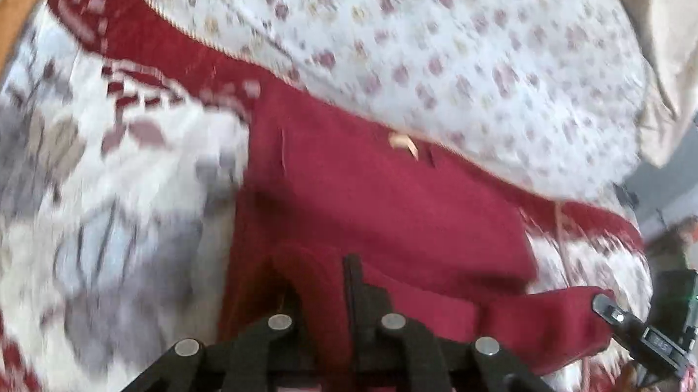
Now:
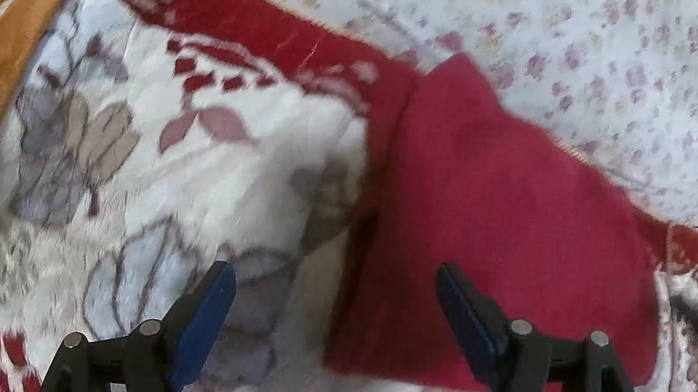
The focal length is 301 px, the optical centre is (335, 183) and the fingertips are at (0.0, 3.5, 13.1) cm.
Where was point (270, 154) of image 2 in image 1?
[181, 153]
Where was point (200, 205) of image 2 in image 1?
[134, 190]
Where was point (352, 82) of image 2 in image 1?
[241, 97]
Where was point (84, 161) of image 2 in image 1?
[44, 163]
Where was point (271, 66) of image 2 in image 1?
[180, 87]
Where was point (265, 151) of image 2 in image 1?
[177, 152]
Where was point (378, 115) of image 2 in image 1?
[258, 122]
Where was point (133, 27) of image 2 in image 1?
[77, 54]
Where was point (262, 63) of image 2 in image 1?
[174, 84]
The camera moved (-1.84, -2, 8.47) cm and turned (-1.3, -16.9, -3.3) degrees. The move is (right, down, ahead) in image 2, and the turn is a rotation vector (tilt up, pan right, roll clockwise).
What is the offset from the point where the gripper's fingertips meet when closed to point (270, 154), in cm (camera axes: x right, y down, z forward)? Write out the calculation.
In image 1: (181, 153)
Lens distortion: too large to triangulate
Depth by eye: about 19.3 cm
Right of the camera = (x - centre x) * depth / focal length = (270 - 335) * 19.3 / 301 = -4.2 cm
Down from the camera = (y - centre y) * depth / focal length = (154 - 183) * 19.3 / 301 = -1.9 cm
Offset = (right, down, depth) - fingertips = (-4.2, -1.9, 19.3) - (0.0, 3.5, 13.1) = (-4.2, -5.4, 6.2) cm
Is that point where the fingertips would close? no
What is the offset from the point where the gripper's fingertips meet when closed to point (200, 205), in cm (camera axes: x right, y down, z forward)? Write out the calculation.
In image 1: (134, 190)
Lens distortion: too large to triangulate
Depth by eye: about 17.0 cm
Right of the camera: about -8.2 cm
Down from the camera: about 1.3 cm
Offset = (right, down, depth) - fingertips = (-8.2, 1.3, 17.0) - (0.0, 3.5, 13.1) = (-8.2, -2.2, 3.9) cm
Is that point where the fingertips would close? no
